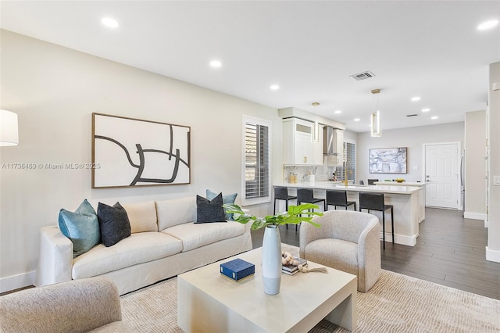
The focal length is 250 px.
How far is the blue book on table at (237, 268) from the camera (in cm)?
201.0
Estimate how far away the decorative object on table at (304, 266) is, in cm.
210.5
